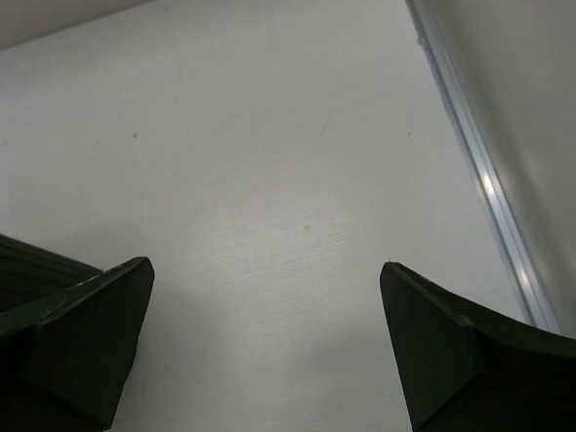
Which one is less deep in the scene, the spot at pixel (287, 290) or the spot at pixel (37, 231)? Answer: spot at pixel (287, 290)
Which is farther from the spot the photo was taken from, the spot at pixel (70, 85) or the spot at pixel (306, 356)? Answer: spot at pixel (70, 85)
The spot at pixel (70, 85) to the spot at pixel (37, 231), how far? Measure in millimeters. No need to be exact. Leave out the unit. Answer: 223
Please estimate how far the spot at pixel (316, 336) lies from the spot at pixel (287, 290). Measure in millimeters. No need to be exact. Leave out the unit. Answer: 59
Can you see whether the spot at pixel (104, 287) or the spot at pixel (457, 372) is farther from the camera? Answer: spot at pixel (104, 287)
